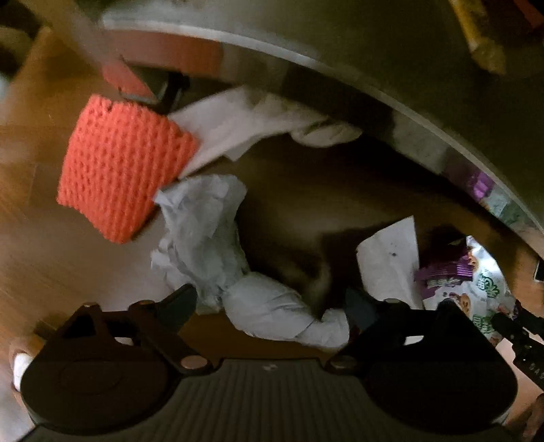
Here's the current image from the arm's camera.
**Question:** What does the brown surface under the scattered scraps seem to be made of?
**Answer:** Wood

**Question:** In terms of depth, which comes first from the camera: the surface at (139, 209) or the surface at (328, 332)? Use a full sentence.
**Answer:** Of the surface at (139, 209) and the surface at (328, 332), the one in front from the camera's view is the surface at (328, 332).

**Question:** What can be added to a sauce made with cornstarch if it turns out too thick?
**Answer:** A little water or stock

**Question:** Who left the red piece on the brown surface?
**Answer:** Can't tell from the photo

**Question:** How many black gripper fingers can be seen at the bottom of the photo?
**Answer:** Two

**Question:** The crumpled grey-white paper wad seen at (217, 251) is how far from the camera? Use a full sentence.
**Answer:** From the viewpoint of this photo, the crumpled grey-white paper wad seen at (217, 251) is 14.8 centimetres away.

